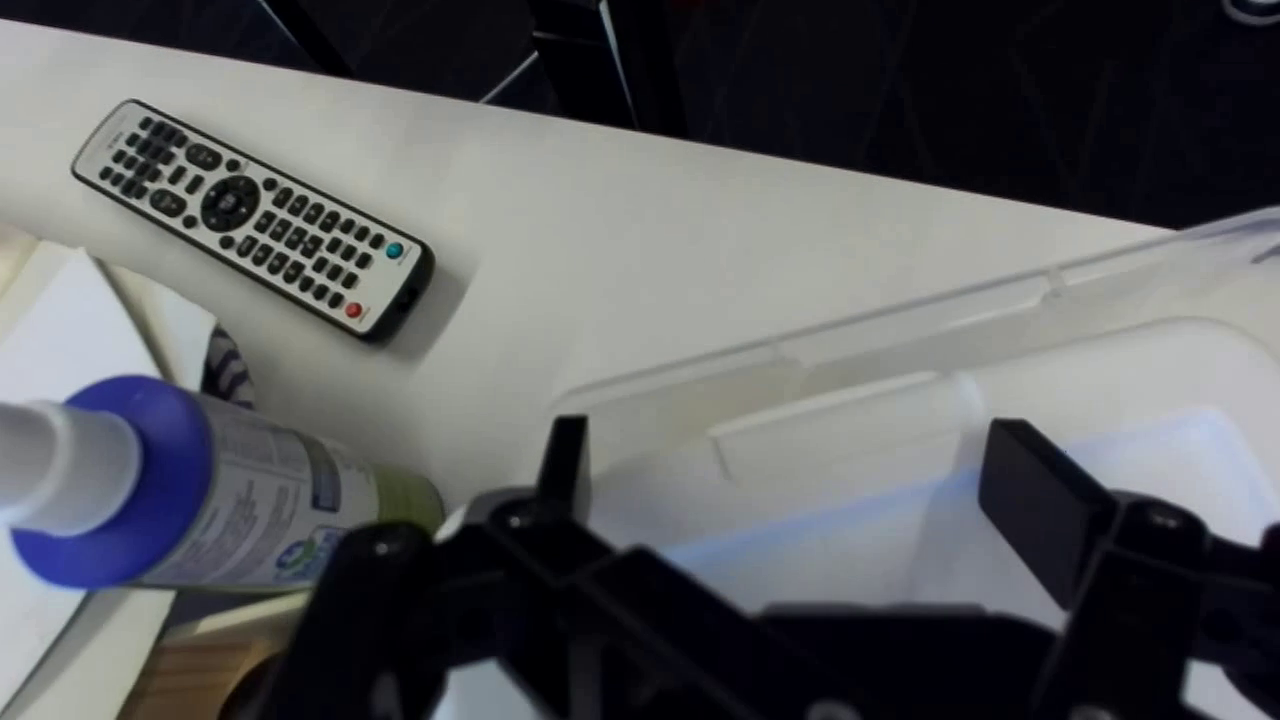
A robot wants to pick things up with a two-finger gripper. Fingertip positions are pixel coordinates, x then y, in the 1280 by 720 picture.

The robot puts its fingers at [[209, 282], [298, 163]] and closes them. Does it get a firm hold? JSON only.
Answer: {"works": true}

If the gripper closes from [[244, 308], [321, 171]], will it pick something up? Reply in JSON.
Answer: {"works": true}

